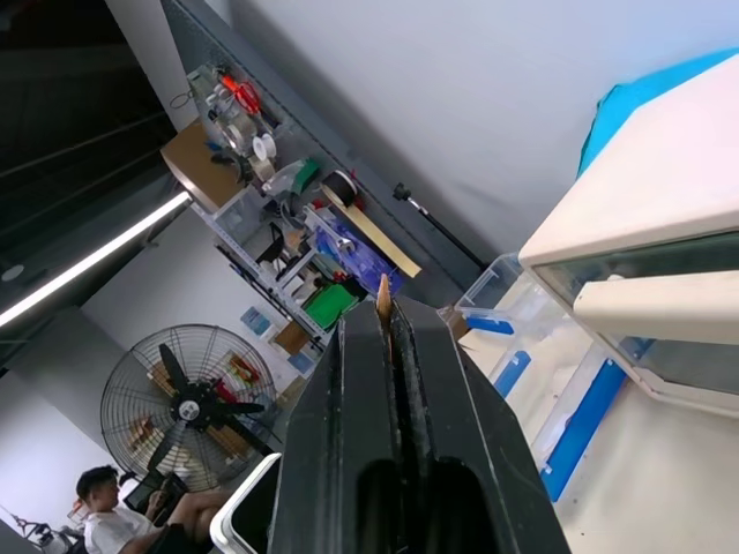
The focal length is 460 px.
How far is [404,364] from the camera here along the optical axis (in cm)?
7.4

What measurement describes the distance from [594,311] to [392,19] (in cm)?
77.9

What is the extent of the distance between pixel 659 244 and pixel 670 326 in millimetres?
48

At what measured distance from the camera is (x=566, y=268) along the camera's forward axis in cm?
33.9

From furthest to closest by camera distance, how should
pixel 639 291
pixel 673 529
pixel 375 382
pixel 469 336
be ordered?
pixel 469 336, pixel 673 529, pixel 639 291, pixel 375 382

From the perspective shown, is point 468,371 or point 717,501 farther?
point 717,501

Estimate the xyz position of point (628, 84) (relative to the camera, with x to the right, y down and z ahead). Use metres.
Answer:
(0.398, -0.283, 0.678)

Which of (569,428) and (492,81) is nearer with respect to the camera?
(569,428)

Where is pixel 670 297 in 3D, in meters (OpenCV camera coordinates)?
(0.156, 0.012, 0.230)

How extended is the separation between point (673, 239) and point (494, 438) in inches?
9.29

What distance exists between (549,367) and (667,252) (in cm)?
33.0

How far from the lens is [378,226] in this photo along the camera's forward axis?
3.891 ft

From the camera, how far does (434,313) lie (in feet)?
0.272

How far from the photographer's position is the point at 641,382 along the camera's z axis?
0.355 m

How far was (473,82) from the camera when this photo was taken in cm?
85.5

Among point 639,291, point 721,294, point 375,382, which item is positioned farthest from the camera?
point 639,291

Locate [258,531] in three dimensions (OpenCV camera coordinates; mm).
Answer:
(-44, 109, 192)

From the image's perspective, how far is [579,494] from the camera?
0.396 meters

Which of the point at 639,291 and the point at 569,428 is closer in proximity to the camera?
the point at 639,291

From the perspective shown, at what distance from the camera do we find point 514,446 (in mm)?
62

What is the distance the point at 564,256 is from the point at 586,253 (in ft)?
0.074

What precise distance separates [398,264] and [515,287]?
466 millimetres

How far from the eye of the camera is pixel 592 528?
362 mm
